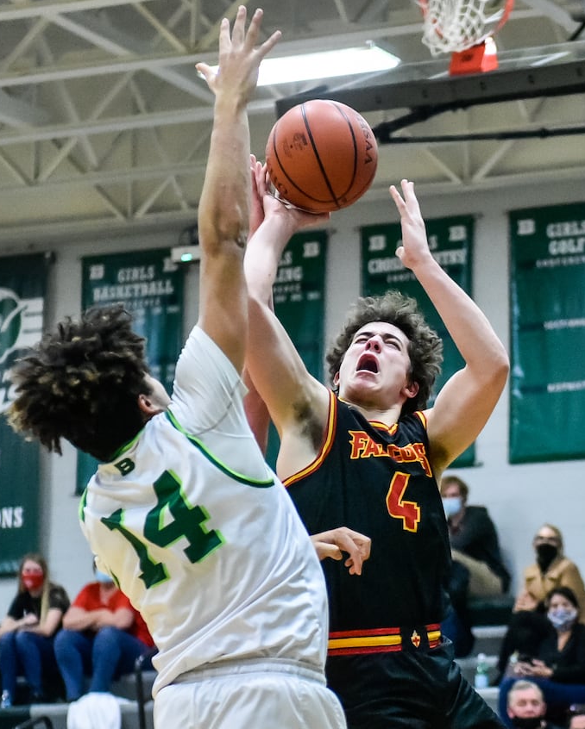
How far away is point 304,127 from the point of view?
4.79 m

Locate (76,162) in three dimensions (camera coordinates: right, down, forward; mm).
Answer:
(-2309, -2161, 15123)

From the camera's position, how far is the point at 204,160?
47.6 feet

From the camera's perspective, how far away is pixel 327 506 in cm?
427

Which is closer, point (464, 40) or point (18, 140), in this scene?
point (464, 40)

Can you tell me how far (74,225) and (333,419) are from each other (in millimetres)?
11778

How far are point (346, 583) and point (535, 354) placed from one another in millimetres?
9710

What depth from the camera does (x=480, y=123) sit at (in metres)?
13.9

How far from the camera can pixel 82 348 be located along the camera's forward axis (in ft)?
11.2

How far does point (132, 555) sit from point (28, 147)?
12423 millimetres

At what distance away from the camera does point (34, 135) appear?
1377cm

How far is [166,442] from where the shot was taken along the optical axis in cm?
342

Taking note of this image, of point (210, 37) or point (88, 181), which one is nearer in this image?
point (210, 37)

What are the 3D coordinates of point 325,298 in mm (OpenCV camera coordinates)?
(346, -687, 14698)

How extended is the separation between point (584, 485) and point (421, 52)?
14.2ft

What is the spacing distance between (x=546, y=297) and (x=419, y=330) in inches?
355

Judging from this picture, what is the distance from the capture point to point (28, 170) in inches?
608

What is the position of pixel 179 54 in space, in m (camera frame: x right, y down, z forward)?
(-0.97, -2.65, 12.10)

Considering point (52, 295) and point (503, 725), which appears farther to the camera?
point (52, 295)

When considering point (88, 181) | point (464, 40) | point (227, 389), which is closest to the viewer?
point (227, 389)

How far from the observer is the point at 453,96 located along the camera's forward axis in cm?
785

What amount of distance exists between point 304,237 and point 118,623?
484 cm

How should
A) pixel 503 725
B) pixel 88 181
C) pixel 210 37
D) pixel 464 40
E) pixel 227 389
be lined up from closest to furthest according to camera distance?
pixel 227 389, pixel 503 725, pixel 464 40, pixel 210 37, pixel 88 181
